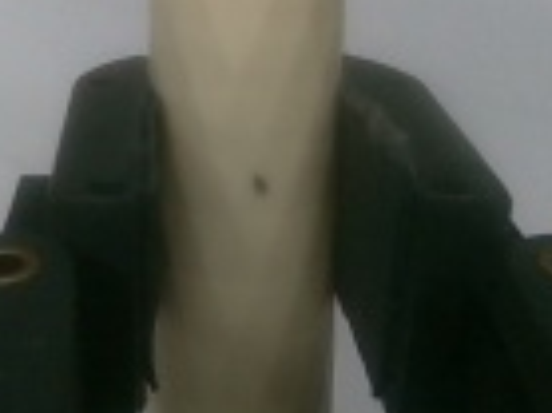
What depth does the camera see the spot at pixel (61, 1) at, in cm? 23.0 cm
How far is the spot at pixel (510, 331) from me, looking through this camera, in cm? 7.5 cm
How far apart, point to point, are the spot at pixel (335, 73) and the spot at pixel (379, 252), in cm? 2.1 cm
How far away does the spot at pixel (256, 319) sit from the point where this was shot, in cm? 9.3 cm
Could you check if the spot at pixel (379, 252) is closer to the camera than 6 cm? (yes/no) No
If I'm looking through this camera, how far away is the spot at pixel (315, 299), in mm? 96 mm
